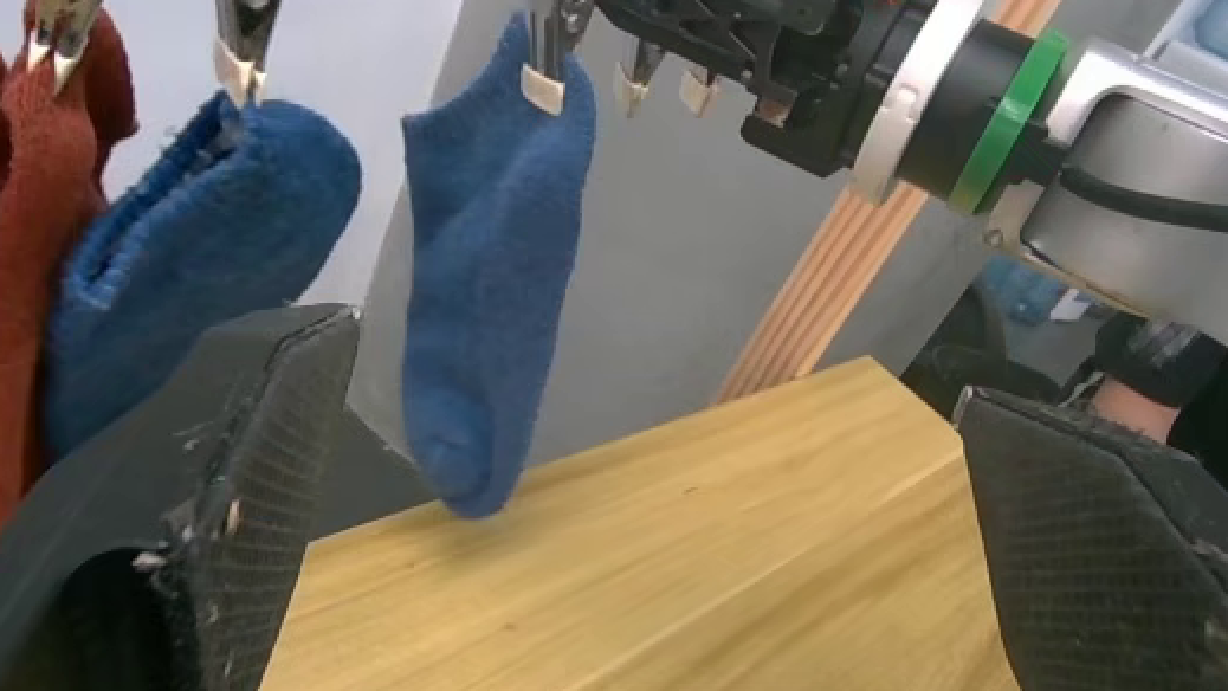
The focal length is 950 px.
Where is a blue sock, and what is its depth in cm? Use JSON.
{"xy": [495, 166], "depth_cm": 31.0}
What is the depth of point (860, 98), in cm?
24.2
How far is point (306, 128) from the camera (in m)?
0.22
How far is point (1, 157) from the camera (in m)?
0.21
